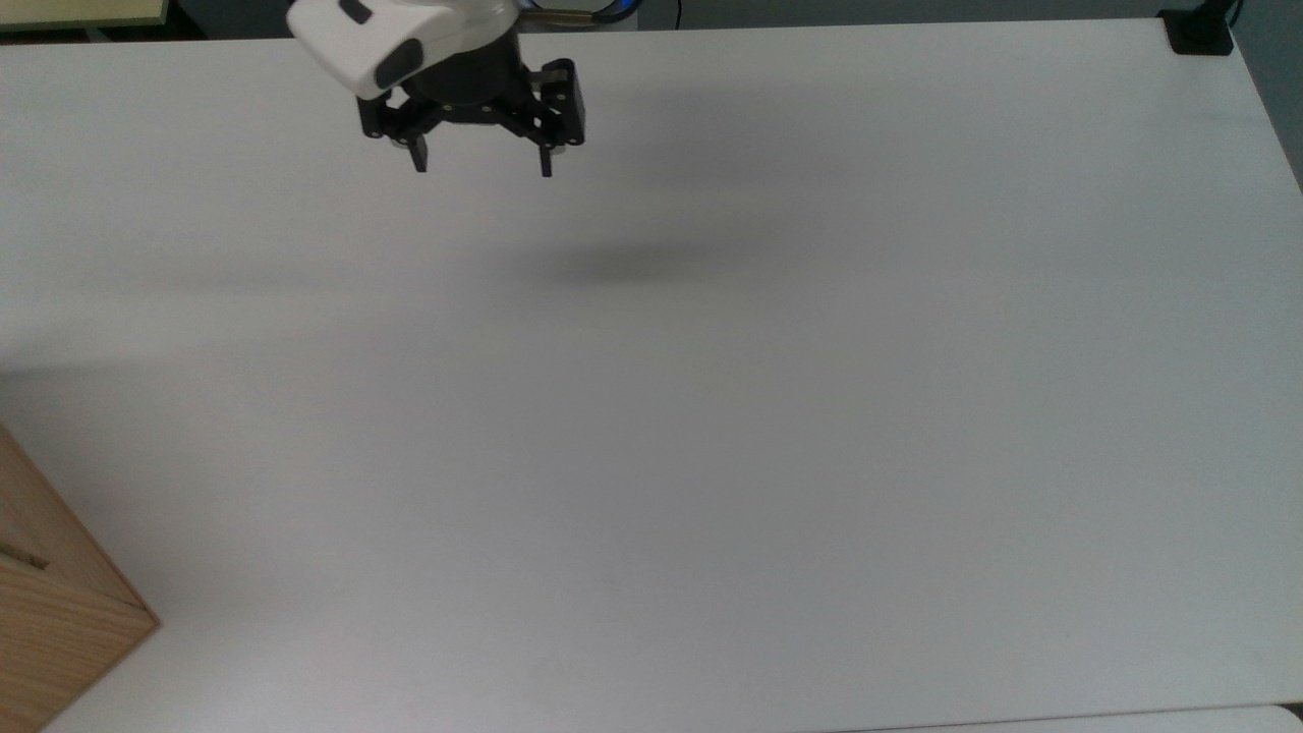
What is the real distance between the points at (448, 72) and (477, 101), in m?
0.031
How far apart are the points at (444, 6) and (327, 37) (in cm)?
6.4
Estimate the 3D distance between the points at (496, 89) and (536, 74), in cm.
4.3
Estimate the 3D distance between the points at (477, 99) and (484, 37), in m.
0.057
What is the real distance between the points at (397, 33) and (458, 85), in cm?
7.3
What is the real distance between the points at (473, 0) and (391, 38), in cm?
4.8
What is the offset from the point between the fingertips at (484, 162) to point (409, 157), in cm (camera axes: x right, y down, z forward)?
-5.1, 0.0, -1.7
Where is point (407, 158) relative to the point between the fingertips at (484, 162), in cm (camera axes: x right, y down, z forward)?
-5.3, 0.1, -1.7
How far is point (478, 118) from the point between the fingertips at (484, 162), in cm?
7.0
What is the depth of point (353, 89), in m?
0.480
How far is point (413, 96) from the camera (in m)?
0.594
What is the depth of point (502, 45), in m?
0.534
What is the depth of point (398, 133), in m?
0.629
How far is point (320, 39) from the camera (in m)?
0.478
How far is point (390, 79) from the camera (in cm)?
49.1
